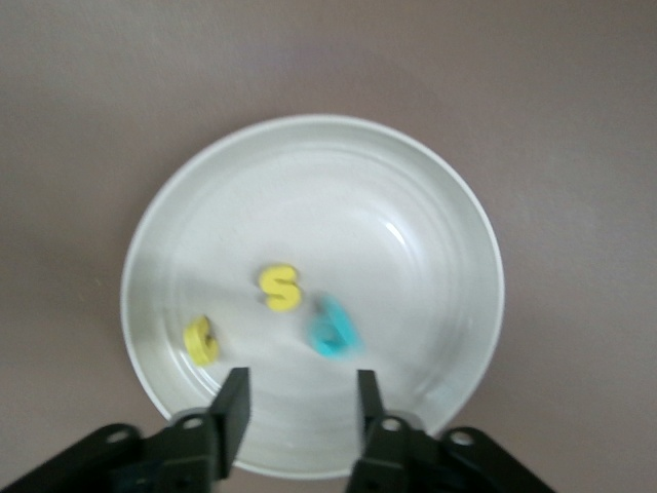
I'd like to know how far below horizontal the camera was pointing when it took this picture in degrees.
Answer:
77
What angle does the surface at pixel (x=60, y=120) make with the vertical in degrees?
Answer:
90
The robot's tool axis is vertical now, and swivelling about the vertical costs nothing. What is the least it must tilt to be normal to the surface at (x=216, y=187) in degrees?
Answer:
30
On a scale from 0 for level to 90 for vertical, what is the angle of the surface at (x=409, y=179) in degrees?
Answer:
30
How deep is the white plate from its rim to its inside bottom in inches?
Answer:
0.8
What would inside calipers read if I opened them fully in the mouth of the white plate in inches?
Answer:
7.5
